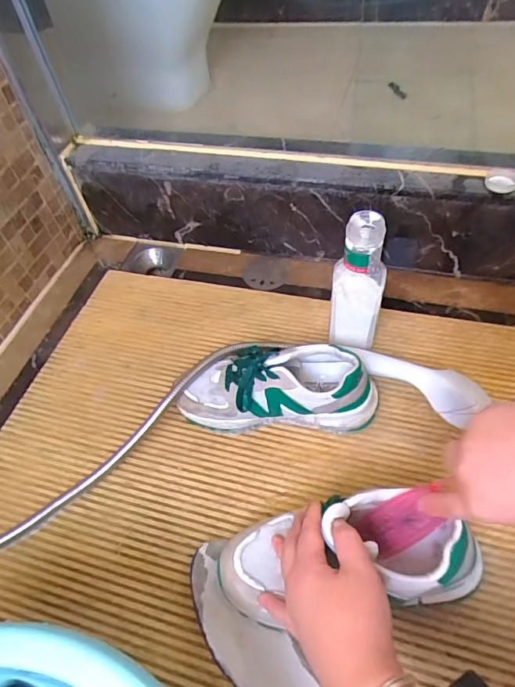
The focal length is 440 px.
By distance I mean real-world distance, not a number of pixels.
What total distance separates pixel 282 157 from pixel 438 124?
66.4 cm

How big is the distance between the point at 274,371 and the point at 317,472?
0.429 feet

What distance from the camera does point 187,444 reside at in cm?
53.5

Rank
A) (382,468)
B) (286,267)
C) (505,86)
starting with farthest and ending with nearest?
1. (505,86)
2. (286,267)
3. (382,468)

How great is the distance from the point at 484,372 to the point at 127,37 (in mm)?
1036

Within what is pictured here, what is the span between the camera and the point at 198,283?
2.266 feet

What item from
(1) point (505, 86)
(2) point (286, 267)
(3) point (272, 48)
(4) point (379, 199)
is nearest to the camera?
(4) point (379, 199)

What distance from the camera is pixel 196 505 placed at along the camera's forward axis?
19.24 inches

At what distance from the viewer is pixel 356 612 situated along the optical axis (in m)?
0.30

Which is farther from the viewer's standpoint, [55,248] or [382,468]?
[55,248]

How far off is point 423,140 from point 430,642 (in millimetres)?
1089

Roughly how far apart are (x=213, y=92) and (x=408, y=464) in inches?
39.32

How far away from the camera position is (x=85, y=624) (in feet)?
1.38

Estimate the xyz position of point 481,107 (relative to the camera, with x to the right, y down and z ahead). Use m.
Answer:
(0.565, -0.595, 1.099)

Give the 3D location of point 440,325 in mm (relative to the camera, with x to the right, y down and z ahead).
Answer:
(256, -26, 612)

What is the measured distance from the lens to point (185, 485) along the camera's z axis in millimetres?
502

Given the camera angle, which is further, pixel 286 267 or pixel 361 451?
pixel 286 267

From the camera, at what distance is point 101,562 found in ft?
1.50

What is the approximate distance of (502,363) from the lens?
57.2 centimetres

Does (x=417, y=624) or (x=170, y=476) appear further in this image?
(x=170, y=476)

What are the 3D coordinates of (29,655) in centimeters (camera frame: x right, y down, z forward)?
(-15.0, 20.5, 28.6)

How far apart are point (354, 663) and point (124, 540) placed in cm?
28.4

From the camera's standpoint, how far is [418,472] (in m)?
0.49
